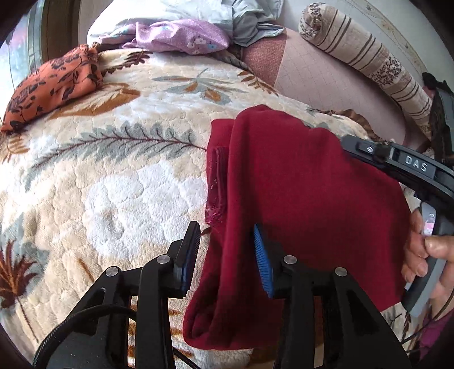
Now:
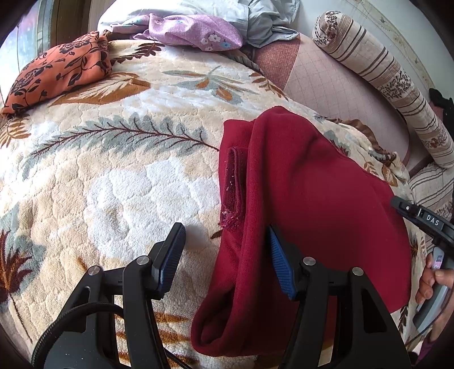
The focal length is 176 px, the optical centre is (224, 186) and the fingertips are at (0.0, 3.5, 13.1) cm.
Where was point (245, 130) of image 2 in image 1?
[229, 129]
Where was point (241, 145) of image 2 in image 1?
[225, 144]
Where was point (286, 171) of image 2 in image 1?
[269, 166]
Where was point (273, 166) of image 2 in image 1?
[254, 163]
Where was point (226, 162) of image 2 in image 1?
[211, 162]
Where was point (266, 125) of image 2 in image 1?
[245, 124]
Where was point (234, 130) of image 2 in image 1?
[219, 130]
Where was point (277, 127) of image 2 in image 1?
[257, 124]
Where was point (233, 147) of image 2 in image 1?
[216, 146]
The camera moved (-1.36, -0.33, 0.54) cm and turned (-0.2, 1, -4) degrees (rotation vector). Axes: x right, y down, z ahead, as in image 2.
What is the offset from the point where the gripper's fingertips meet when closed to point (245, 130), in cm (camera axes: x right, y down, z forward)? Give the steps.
Match in image 1: (229, 129)
Lens distortion: small
Corrected for the turn = (229, 129) rotated by (0.2, -1, 4) degrees = (230, 129)
Parallax in x = 230 - 245 = -15 px
Pixels from centre = 230 - 224 = 6 px
Depth = (focal length * move right - pixels from centre * move ahead) / parallax = (176 * (-1.36) - 6 * 0.54) / (-15) = (-239.36 - 3.24) / (-15) = -242.6 / (-15) = 16.2 cm
Right of the camera ~ 1.9 cm
Down from the camera ~ -5.3 cm
From the fingertips = (right, down, depth) - fingertips = (1.9, -5.3, 16.2) - (0.0, 3.5, 13.1) = (1.9, -8.8, 3.1) cm
Would the fingertips close on that exact spot? no
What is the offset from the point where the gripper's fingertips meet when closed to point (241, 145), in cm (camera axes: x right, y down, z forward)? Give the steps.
Match in image 1: (225, 144)
Lens distortion: small
Corrected for the turn = (225, 144) rotated by (0.2, -1, 4) degrees = (225, 143)
Parallax in x = 225 - 241 = -16 px
Pixels from centre = 225 - 224 = 1 px
Depth = (focal length * move right - pixels from centre * move ahead) / parallax = (176 * (-1.36) - 1 * 0.54) / (-16) = (-239.36 - 0.54) / (-16) = -239.9 / (-16) = 15.0 cm
Right of the camera = (x - centre x) * depth / focal length = (241 - 224) * 15.0 / 176 = 1.4 cm
Down from the camera = (y - centre y) * depth / focal length = (145 - 186) * 15.0 / 176 = -3.5 cm
From the fingertips = (right, down, depth) - fingertips = (1.4, -3.5, 15.0) - (0.0, 3.5, 13.1) = (1.4, -7.0, 1.9) cm
Would the fingertips close on that exact spot? no
